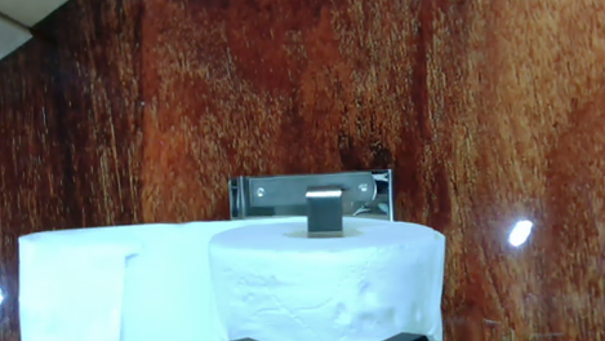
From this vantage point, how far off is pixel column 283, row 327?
Somewhere near 219 mm.
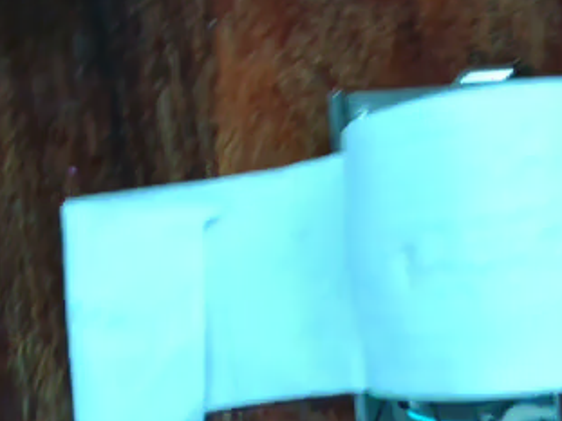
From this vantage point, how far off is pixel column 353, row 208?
Somewhere near 313 mm.
